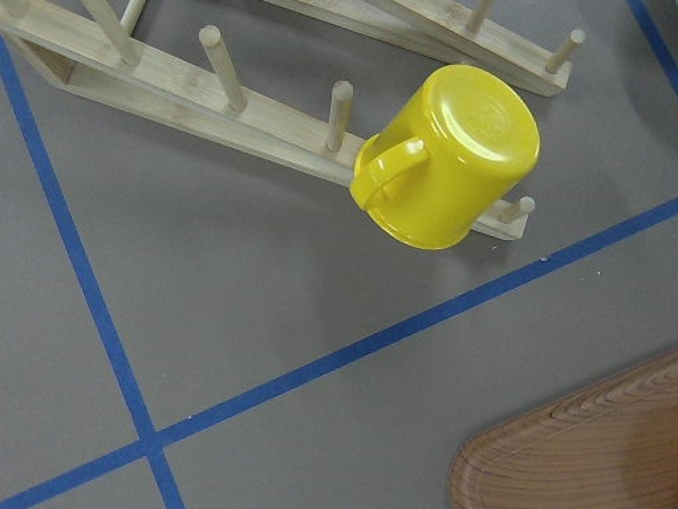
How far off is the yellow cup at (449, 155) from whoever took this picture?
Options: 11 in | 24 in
11 in

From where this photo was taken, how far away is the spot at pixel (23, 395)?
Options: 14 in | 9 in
14 in

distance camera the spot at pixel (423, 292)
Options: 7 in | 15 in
15 in

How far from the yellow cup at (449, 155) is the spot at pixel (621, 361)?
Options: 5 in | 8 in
8 in

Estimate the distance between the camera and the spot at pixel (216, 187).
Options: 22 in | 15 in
15 in

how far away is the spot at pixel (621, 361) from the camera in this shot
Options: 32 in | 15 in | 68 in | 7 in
15 in

